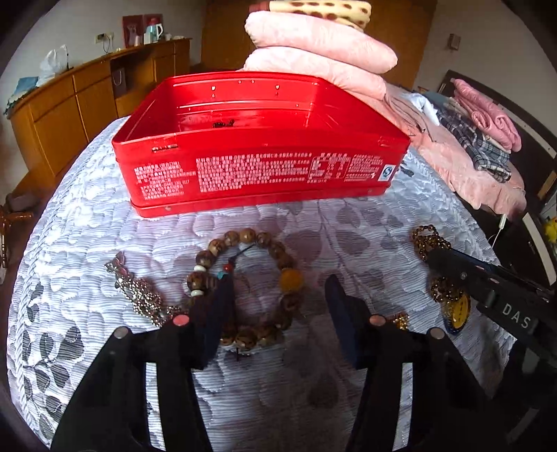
What distance separates the point at 437,194 from the point at 160,304 (cm)? Tell me briefly.
~32.6 cm
Depth-wise, which is further back, the point at 183,183 or the point at 160,304? Tell me briefly.
It would be the point at 183,183.
Work out how far the point at 193,128 is from the camera's viewpoint. [cm] Tell me briefly.
Depth: 26.3 cm.
